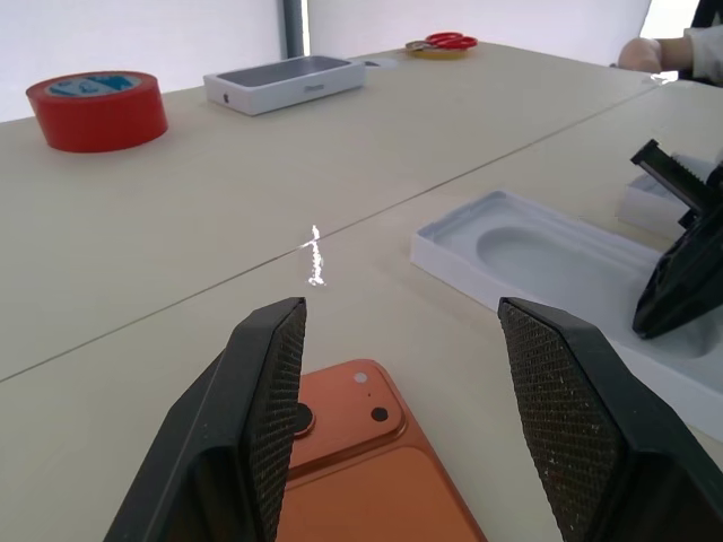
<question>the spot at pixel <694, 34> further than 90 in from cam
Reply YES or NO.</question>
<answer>NO</answer>
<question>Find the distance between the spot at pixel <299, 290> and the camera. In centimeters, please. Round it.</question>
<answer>Maybe 26 cm.</answer>
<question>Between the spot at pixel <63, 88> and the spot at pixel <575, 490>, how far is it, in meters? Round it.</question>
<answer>It comes to 0.54 m.</answer>
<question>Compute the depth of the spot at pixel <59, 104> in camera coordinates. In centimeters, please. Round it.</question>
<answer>41 cm or so.</answer>
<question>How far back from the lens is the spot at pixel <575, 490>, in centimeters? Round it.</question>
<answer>I'd say 7 cm.</answer>
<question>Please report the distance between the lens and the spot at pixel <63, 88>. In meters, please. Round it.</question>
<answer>The spot at pixel <63, 88> sits about 0.44 m away.</answer>
